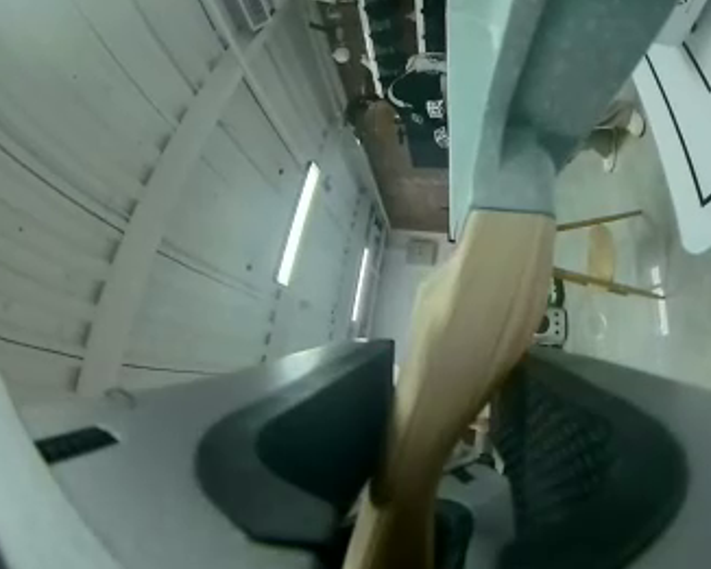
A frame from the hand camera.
Q1. Not the pixel distance, the real one: how far is pixel (190, 243) from pixel (661, 236)?
1. 5.9 metres
2. 3.0 metres
A1. 2

Q2. From this vantage point, how far off is pixel (317, 269)?
1. 1.6 metres
2. 2.7 metres
3. 4.6 metres
A2. 3

Q3. Tell me how far it is between pixel (256, 182) and pixel (441, 22).
1. 3.9 metres
2. 2.1 metres
3. 1.1 metres
A3. 2

Q4. So how far away from us is pixel (661, 236) in this picture?
1. 1.2 metres
2. 2.2 metres
A4. 1

Q5. Is pixel (256, 182) nearer than 4 metres to the camera or not?
1. No
2. Yes
A5. 2

Q6. Depth check: is pixel (328, 168) in front of pixel (190, 243) from the camera's point of view?
1. No
2. Yes
A6. 1

Q7. Is pixel (441, 22) set back farther from the camera than pixel (319, 105)?
1. No
2. Yes
A7. 1

